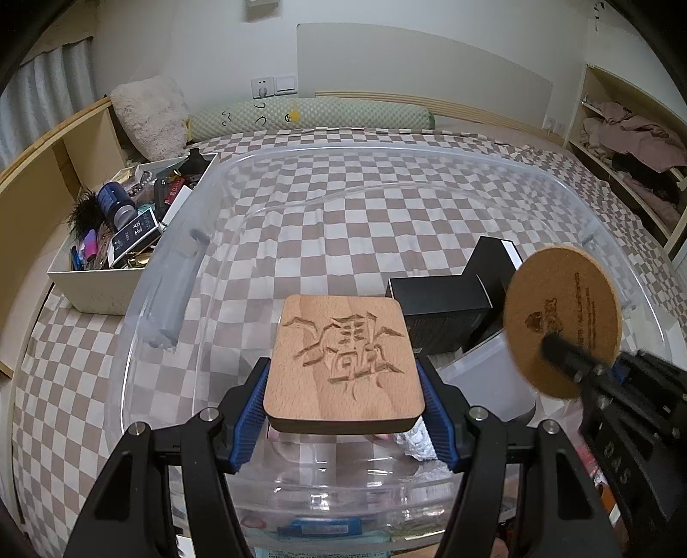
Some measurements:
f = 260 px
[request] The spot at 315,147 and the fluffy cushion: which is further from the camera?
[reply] the fluffy cushion
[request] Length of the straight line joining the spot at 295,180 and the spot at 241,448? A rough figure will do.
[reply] about 22 cm
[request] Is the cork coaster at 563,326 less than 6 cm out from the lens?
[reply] no
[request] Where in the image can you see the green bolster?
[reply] 309,114
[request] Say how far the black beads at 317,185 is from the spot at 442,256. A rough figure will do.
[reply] This photo doesn't show any black beads.
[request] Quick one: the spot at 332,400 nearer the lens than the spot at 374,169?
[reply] yes
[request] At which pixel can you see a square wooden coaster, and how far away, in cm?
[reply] 345,360, 11 cm
